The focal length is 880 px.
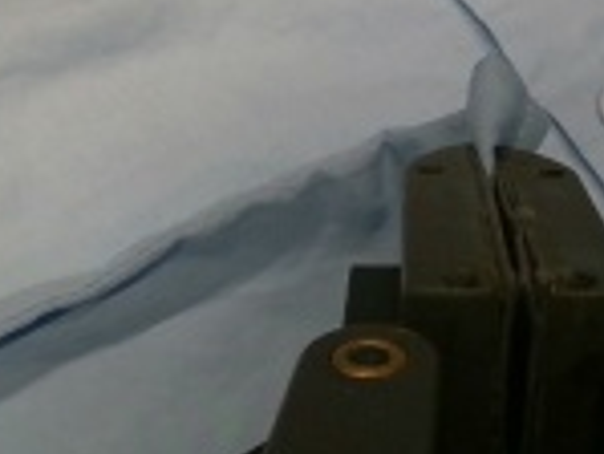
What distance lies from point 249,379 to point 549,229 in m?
0.053

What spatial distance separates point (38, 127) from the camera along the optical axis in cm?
14.2

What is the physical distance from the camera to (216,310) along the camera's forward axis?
12.8 centimetres

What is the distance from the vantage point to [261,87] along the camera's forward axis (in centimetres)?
14.3

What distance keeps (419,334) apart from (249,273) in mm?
53

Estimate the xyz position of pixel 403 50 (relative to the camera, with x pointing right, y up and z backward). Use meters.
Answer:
(0.017, 0.030, -0.145)

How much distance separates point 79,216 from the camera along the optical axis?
0.443 feet

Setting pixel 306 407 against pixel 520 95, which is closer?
pixel 306 407

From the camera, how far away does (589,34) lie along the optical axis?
14.4 centimetres

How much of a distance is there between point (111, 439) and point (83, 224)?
0.032 m

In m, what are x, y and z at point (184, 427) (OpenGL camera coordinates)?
(-0.015, -0.027, -0.122)

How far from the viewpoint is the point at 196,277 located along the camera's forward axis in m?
0.129

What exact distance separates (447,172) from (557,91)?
0.047 metres

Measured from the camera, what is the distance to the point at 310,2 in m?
0.150

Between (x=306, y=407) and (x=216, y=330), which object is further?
(x=216, y=330)

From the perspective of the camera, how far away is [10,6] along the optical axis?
151 mm

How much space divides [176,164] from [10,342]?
0.034m

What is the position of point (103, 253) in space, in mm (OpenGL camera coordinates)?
(-28, -4, -132)

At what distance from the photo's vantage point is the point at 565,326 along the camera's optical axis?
7.7 centimetres

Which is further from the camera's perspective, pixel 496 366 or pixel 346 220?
pixel 346 220

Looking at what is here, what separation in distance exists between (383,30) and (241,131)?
3.0 cm
